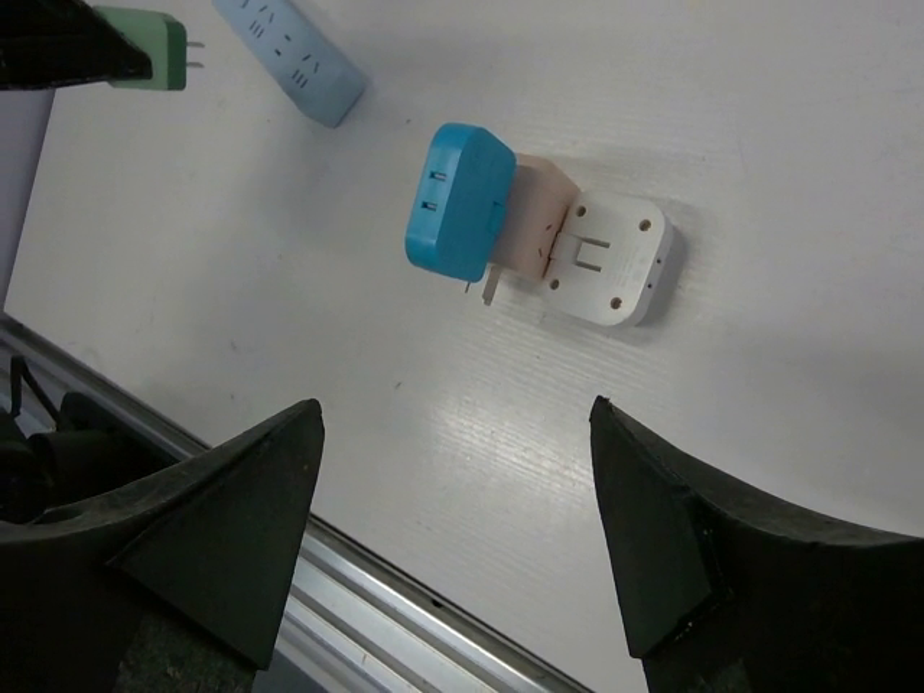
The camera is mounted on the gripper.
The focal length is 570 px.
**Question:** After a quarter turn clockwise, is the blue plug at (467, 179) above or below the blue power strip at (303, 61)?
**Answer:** below

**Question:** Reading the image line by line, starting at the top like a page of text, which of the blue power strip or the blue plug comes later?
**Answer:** the blue plug

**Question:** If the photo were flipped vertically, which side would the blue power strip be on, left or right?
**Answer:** left

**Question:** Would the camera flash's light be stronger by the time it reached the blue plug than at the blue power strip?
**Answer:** yes

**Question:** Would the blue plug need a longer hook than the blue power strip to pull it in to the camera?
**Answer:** no

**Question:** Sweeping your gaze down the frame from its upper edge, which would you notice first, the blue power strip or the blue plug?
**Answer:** the blue power strip

